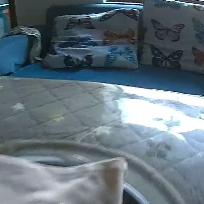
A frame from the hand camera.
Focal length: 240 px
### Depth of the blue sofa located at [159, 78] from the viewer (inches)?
54 in

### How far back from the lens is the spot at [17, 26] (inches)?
80 in

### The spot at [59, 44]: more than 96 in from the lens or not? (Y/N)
N

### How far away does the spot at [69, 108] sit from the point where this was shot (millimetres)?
378 mm

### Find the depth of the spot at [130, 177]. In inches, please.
10 in

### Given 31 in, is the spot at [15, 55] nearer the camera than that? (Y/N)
N

